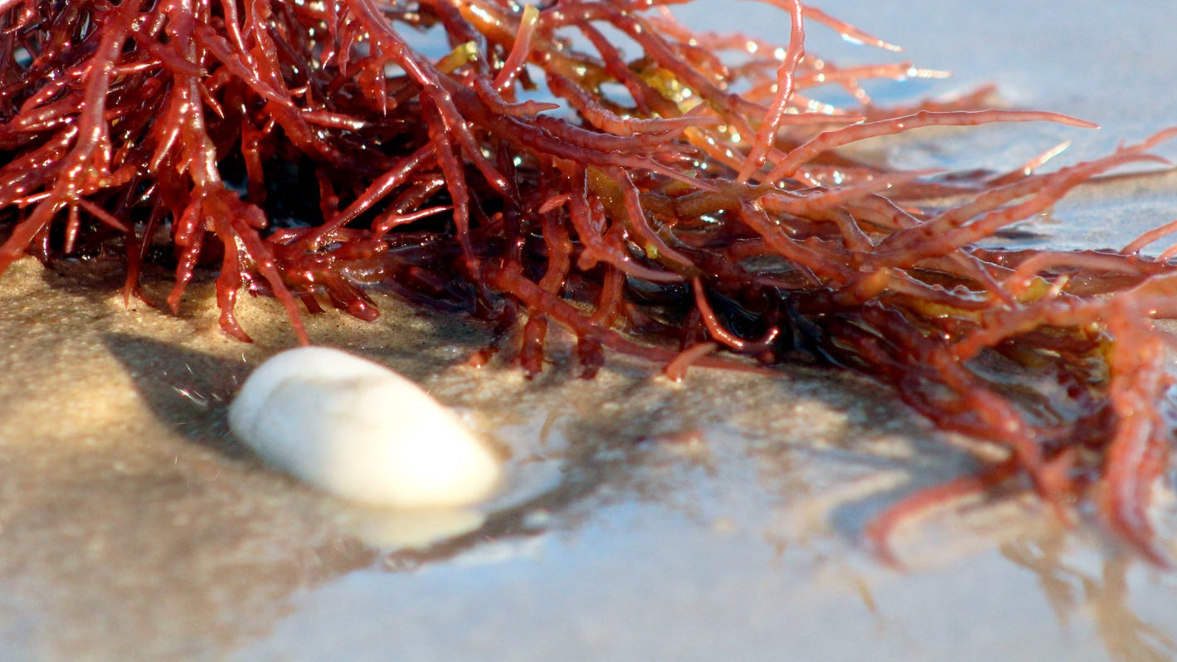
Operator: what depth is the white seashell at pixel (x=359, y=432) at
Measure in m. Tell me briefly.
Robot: The white seashell at pixel (x=359, y=432) is at a depth of 0.176 m.
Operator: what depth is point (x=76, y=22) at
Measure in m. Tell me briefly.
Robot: Point (x=76, y=22) is at a depth of 0.211 m.
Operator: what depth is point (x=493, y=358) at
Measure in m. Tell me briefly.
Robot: Point (x=493, y=358) is at a depth of 0.198 m.
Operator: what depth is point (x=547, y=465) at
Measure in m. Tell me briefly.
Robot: Point (x=547, y=465) is at a depth of 0.181 m.
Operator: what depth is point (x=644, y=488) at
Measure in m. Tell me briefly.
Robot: Point (x=644, y=488) is at a depth of 0.177 m.
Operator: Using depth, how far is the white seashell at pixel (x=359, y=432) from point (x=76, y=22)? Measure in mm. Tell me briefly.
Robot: The 3D distance between the white seashell at pixel (x=359, y=432) and point (x=76, y=22) comes to 58 mm.
